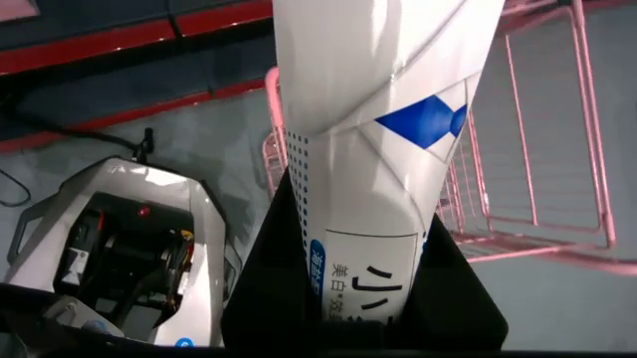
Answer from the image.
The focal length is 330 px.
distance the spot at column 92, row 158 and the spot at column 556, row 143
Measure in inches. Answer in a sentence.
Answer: The vector from the spot at column 92, row 158 to the spot at column 556, row 143 has a length of 70.3 inches.
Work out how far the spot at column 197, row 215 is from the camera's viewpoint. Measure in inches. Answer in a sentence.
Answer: Measured from the camera, the spot at column 197, row 215 is 35.4 inches away.
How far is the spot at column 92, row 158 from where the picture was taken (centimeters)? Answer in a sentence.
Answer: From the lens, the spot at column 92, row 158 is about 105.8 centimeters away.
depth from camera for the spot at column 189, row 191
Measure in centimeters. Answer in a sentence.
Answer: Relative to the camera, the spot at column 189, row 191 sits at a depth of 90.3 centimeters.
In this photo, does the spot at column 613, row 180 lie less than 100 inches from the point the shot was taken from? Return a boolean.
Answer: true
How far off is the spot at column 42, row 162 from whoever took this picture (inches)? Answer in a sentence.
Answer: In this image, the depth of the spot at column 42, row 162 is roughly 41.1 inches.
